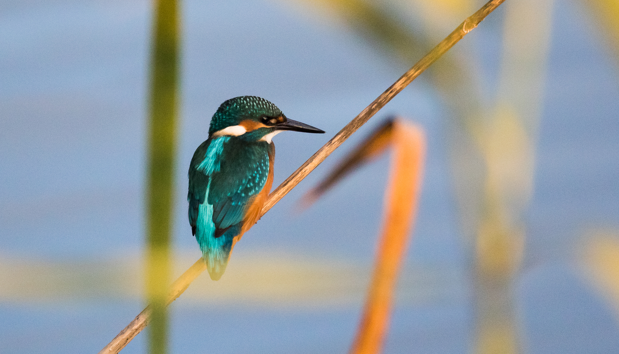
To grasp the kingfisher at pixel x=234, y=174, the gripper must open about 52 mm.
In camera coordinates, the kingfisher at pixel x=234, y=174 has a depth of 470 mm.
